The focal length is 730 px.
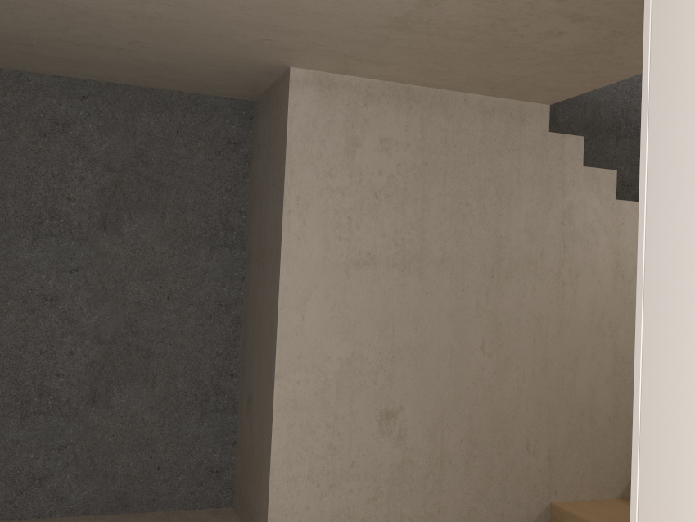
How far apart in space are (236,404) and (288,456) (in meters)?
0.82

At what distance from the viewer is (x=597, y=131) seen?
542 cm

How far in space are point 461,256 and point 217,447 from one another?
1.86 meters

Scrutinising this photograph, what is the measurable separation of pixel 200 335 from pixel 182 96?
4.74ft

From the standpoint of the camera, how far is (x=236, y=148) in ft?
14.6

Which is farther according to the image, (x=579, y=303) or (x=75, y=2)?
(x=579, y=303)

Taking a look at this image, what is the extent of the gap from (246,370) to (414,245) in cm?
124

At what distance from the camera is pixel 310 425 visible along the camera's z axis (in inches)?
148

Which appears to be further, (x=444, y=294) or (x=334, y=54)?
(x=444, y=294)

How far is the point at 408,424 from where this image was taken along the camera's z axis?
13.0ft

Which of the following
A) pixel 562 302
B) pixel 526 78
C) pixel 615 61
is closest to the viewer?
pixel 615 61

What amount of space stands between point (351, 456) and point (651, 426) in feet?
8.35

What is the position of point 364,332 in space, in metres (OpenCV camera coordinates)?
(0.09, 0.38, 3.88)

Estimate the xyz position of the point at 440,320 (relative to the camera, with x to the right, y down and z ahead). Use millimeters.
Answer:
(511, 330, 4041)

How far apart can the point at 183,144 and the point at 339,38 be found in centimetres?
145

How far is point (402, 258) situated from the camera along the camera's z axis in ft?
13.0

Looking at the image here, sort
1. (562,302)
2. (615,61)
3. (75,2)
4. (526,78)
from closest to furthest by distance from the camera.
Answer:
(75,2), (615,61), (526,78), (562,302)

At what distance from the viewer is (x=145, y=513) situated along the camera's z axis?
13.8ft

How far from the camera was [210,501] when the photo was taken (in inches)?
172

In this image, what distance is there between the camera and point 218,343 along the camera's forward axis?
4.40m

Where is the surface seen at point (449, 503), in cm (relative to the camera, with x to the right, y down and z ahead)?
(56, 134, 405)

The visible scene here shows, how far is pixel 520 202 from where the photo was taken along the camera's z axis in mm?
4234
